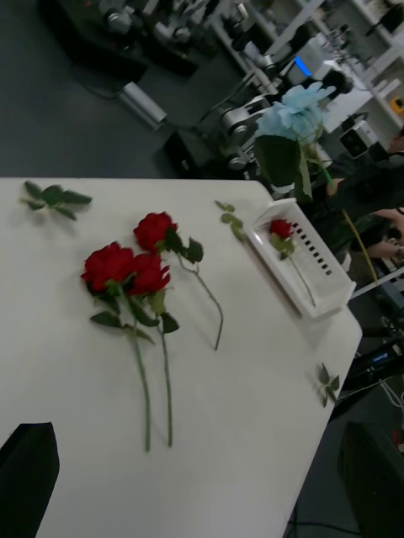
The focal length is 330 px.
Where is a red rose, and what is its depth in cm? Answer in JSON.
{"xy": [151, 229], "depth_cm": 61.2}
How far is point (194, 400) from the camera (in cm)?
55.1
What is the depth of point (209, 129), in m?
3.43
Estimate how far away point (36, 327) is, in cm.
44.1
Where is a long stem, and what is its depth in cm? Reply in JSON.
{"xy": [194, 271], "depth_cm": 73.3}
